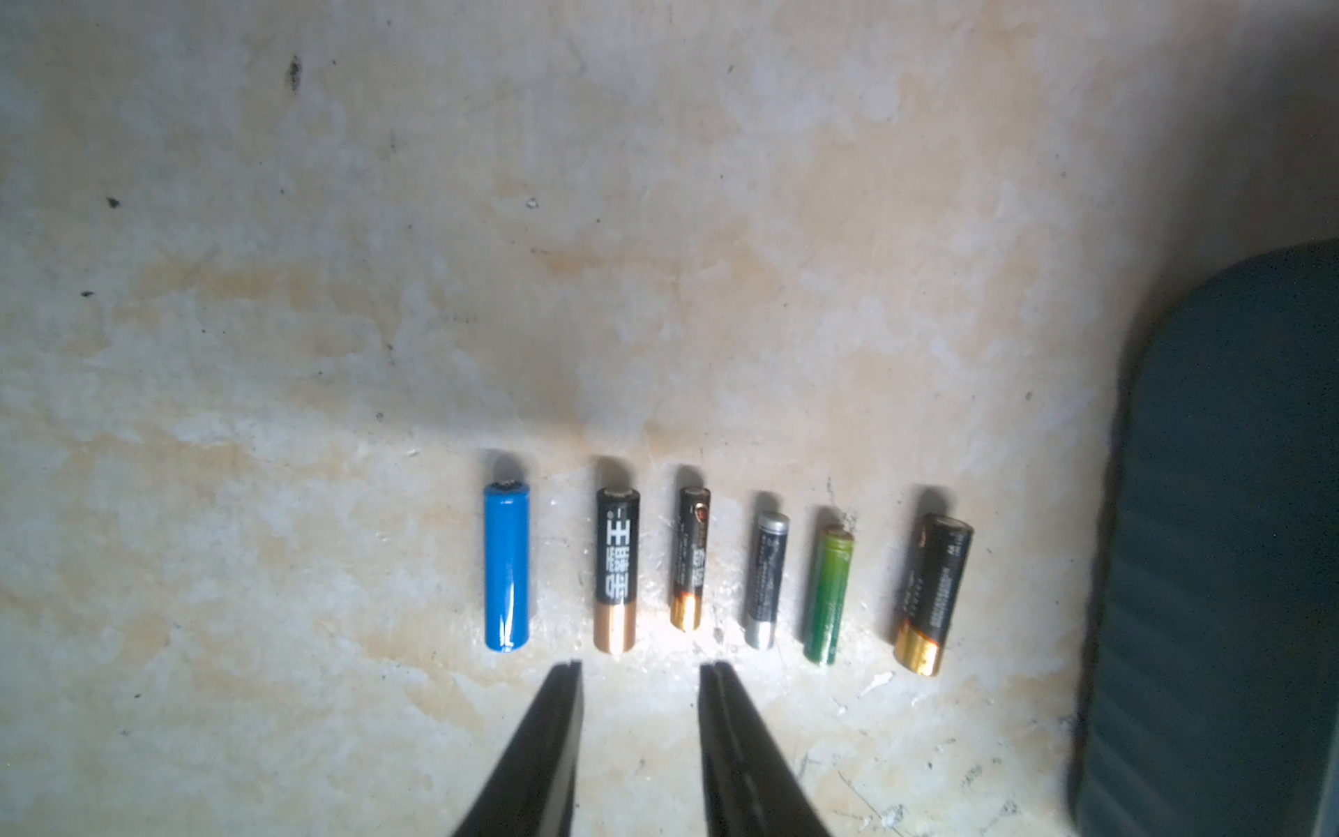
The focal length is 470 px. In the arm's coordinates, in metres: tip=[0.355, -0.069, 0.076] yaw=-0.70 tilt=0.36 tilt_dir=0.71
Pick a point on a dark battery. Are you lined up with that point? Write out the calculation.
Dark battery: pixel (694, 498)
Spot straight below the gripper: (643, 557)
Offset right in the picture ≈ 0.015 m
Offset up in the picture ≈ 0.021 m
Picture right, in the arm's axes = (cos(yaw), sin(yaw)) = (cos(-0.70), sin(-0.70)) = (0.765, -0.644)
Picture up, in the arm's axes = (-sin(yaw), cos(yaw)) = (0.644, 0.765)
Move = offset right * picture right + offset up * picture up = 0.015 * (0.765, -0.644) + 0.021 * (0.644, 0.765) = (0.025, 0.006) m
New position = tip + move = (0.355, -0.069) + (0.025, 0.006) = (0.380, -0.063) m
Length of the move = sqrt(0.025^2 + 0.006^2) = 0.026 m
Lined up (within 0.02 m)? 0.026 >= 0.02, so no
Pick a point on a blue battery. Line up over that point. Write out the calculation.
Blue battery: pixel (504, 495)
Spot straight below the gripper: (643, 557)
Offset right in the picture ≈ -0.042 m
Offset up in the picture ≈ 0.025 m
Picture right, in the arm's axes = (cos(yaw), sin(yaw)) = (cos(-0.70), sin(-0.70)) = (0.765, -0.644)
Picture up, in the arm's axes = (-sin(yaw), cos(yaw)) = (0.644, 0.765)
Move = offset right * picture right + offset up * picture up = -0.042 * (0.765, -0.644) + 0.025 * (0.644, 0.765) = (-0.016, 0.046) m
New position = tip + move = (0.355, -0.069) + (-0.016, 0.046) = (0.339, -0.023) m
Length of the move = sqrt((-0.016)^2 + 0.046^2) = 0.049 m
Lined up before moving (within 0.02 m)? 0.049 >= 0.02, so no
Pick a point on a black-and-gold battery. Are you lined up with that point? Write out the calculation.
Black-and-gold battery: pixel (616, 503)
Spot straight below the gripper: (643, 557)
Offset right in the picture ≈ -0.009 m
Offset up in the picture ≈ 0.021 m
Picture right, in the arm's axes = (cos(yaw), sin(yaw)) = (cos(-0.70), sin(-0.70)) = (0.765, -0.644)
Picture up, in the arm's axes = (-sin(yaw), cos(yaw)) = (0.644, 0.765)
Move = offset right * picture right + offset up * picture up = -0.009 * (0.765, -0.644) + 0.021 * (0.644, 0.765) = (0.007, 0.022) m
New position = tip + move = (0.355, -0.069) + (0.007, 0.022) = (0.362, -0.047) m
Length of the move = sqrt(0.007^2 + 0.022^2) = 0.023 m
Lined up (within 0.02 m)? 0.023 >= 0.02, so no
